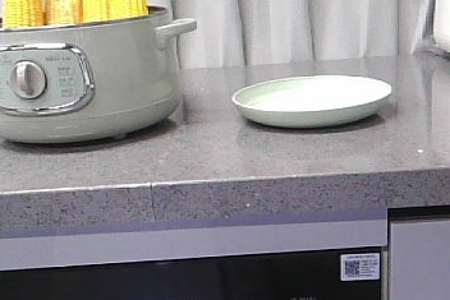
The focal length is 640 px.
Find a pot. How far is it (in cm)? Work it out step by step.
Location: (88, 81)
Endpoints: (72, 25), (81, 141)
Span in the image = sqrt((81 - 72)^2 + (141 - 25)^2) = 116 px
Actual span ≈ 12.4 cm
Distance = focal length * actual span / span in the image = 640 * 12.4 / 116 = 68.4 cm
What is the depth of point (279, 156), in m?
0.652
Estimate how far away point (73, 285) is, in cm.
65.9
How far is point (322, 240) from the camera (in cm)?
63.7
